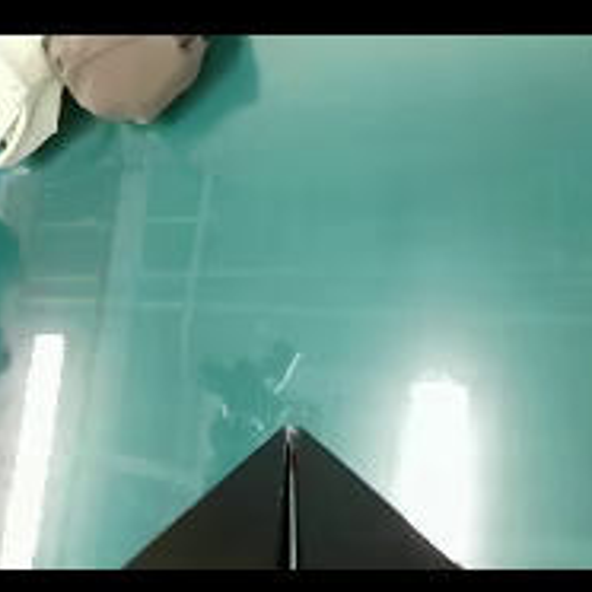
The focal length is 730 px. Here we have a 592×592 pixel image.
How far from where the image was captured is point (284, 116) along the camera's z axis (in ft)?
1.788

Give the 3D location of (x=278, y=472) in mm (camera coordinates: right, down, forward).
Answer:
(-3, 34, 140)

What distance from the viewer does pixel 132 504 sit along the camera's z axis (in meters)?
0.537

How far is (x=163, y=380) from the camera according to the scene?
1.787 ft

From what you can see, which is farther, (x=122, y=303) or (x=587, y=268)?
(x=122, y=303)

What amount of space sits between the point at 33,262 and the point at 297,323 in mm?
284

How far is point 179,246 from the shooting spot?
0.568 metres

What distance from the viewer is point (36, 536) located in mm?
577

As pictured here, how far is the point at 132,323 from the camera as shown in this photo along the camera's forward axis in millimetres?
574

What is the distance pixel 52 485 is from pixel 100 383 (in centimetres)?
9.5

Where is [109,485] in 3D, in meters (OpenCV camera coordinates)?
(-0.144, 0.147, 0.551)

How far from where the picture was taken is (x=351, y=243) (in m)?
0.494

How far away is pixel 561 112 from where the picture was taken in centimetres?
44.6

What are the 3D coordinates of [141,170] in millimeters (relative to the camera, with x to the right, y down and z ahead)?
(-128, -104, 605)

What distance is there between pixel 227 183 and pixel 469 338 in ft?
0.733

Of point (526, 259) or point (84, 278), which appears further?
point (84, 278)

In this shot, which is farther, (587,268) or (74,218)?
(74,218)

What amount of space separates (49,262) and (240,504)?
55.9 centimetres

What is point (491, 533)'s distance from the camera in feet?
1.357

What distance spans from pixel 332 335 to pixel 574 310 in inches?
5.85

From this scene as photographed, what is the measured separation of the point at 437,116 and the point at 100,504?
0.375 meters
